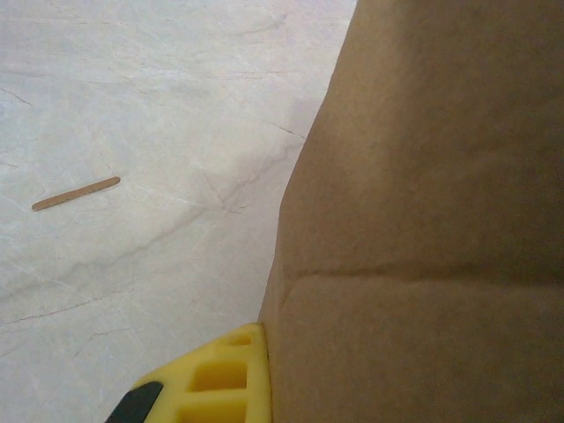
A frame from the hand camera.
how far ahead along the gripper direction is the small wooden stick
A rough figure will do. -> 3 inches
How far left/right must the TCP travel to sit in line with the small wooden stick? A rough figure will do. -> left: 4 inches
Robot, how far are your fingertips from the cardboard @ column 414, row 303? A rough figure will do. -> 2 inches
